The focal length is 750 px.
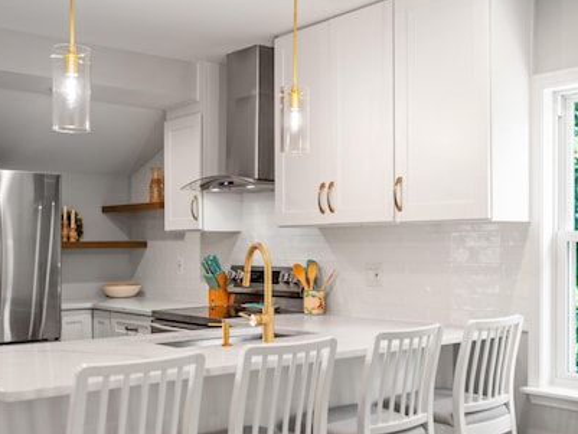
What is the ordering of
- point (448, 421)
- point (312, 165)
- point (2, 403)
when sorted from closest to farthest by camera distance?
point (2, 403) → point (448, 421) → point (312, 165)

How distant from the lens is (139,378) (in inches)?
84.0

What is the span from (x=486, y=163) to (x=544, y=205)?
374mm

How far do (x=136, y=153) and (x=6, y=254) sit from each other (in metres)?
1.72

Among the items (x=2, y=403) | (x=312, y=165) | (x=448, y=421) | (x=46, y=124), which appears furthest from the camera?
(x=46, y=124)

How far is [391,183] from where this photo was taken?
3.70 m

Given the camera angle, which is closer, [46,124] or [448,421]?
[448,421]

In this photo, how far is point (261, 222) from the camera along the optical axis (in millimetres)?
5023

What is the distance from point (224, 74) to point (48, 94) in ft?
3.74

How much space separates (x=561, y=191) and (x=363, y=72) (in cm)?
115

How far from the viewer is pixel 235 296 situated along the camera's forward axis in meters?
5.01

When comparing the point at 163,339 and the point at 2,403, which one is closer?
the point at 2,403

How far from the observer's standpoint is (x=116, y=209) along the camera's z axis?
6124 mm

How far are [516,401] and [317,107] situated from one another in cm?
184

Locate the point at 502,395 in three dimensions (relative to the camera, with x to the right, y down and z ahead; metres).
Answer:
(0.93, 0.78, 3.22)

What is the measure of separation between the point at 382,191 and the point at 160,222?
271 cm

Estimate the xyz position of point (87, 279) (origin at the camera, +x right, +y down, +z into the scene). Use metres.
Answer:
(-1.63, 0.50, 6.13)

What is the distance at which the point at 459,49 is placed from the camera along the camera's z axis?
11.2 ft

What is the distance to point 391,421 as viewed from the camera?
279 centimetres

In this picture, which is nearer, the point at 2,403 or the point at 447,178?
the point at 2,403

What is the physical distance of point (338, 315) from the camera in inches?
171

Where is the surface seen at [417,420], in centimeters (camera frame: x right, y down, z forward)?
(49, 78, 285)

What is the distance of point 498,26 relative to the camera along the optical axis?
331cm
